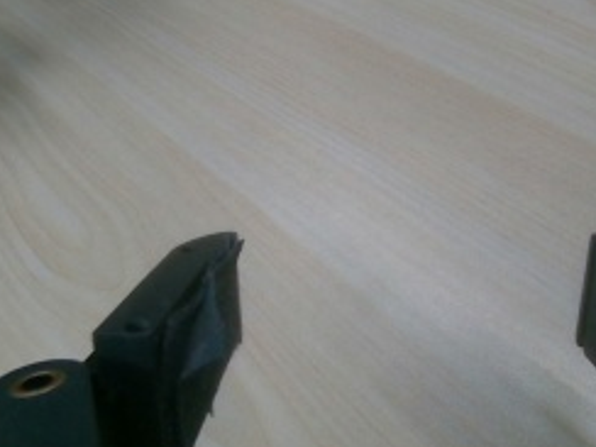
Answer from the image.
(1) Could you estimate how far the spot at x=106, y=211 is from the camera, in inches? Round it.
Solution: 8 inches
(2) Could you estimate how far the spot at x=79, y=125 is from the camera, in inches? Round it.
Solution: 9 inches
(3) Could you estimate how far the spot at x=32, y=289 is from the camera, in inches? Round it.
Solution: 7 inches
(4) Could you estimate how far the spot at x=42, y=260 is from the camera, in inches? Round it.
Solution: 8 inches
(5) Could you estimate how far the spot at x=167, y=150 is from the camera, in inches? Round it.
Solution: 8 inches
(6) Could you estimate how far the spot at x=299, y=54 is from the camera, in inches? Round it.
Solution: 8 inches
